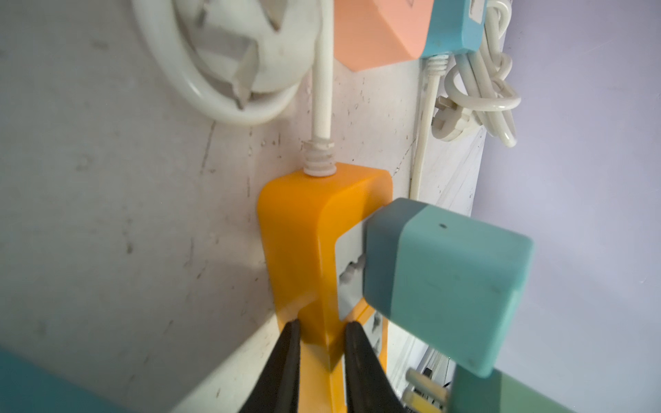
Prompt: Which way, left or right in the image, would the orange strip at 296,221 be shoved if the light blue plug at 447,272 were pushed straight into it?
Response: left

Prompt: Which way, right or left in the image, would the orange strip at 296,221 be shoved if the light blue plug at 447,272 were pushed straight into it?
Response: left

